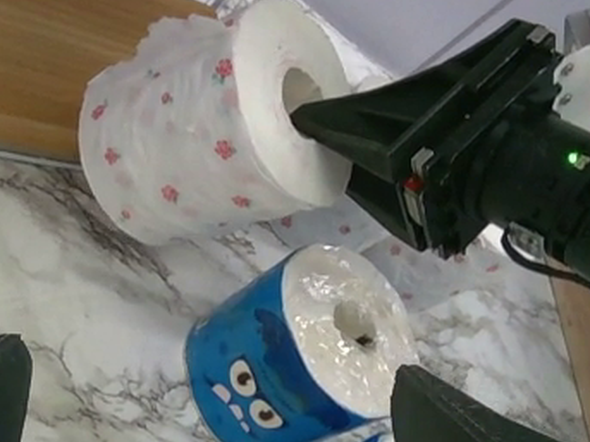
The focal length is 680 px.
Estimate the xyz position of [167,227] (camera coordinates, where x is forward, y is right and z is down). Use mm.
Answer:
(383, -73, 4)

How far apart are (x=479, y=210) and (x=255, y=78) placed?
12.5 centimetres

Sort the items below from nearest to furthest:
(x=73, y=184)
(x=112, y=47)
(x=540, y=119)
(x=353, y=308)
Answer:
(x=540, y=119)
(x=353, y=308)
(x=73, y=184)
(x=112, y=47)

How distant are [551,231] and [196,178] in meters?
0.168

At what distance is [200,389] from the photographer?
40.7 cm

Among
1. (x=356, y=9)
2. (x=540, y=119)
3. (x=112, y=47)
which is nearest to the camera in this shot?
(x=540, y=119)

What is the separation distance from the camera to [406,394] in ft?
0.445

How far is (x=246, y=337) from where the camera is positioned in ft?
1.244

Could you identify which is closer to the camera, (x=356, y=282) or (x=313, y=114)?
(x=313, y=114)

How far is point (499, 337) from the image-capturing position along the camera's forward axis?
720 millimetres

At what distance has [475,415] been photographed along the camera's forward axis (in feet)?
0.355

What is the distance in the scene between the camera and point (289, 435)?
0.384m

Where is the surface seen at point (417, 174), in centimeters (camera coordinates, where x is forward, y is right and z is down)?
(32.7, 5.7, -2.1)

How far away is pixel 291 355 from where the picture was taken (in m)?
0.356

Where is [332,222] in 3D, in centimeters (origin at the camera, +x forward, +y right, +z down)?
(52.8, 2.8, 0.2)

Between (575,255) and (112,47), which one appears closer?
(575,255)

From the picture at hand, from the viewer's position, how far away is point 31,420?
33.6cm

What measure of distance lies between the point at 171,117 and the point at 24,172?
0.127 meters

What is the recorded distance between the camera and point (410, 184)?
32.9 cm

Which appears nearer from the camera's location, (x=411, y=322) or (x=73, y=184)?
(x=73, y=184)

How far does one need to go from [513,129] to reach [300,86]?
0.114 metres

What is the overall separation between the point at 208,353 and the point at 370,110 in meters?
0.170

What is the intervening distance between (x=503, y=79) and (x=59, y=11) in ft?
1.032
